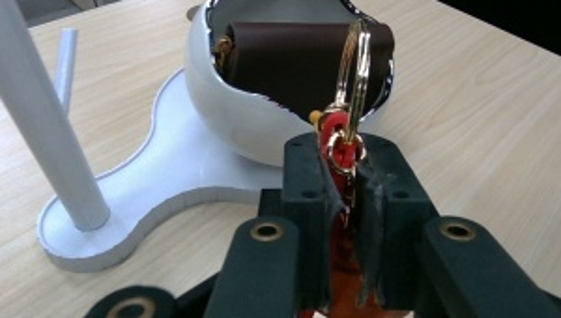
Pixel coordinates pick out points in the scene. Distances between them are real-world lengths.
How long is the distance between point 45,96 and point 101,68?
0.207 metres

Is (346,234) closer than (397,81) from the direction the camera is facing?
Yes

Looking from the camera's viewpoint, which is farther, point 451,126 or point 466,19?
point 466,19

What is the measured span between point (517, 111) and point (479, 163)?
0.297 feet

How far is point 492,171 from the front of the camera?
30.8cm

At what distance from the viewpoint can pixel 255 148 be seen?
9.46 inches

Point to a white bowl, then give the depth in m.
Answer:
[215, 90], 0.223 m

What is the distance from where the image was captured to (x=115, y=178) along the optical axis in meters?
0.270

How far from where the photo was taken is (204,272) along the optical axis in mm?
243

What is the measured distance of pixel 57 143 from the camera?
0.194 metres

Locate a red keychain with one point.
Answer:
(337, 131)

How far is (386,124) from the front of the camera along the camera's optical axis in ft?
1.110

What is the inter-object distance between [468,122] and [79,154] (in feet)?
0.983

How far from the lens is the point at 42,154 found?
19.6cm

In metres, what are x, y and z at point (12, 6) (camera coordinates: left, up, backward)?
(0.097, 0.055, -0.149)

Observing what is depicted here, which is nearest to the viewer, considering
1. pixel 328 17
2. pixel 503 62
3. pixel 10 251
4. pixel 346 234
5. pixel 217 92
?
pixel 346 234

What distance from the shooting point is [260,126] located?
0.728 ft

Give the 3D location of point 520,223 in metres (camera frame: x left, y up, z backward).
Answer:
(-0.168, -0.045, -0.276)

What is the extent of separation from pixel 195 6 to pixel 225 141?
269 millimetres
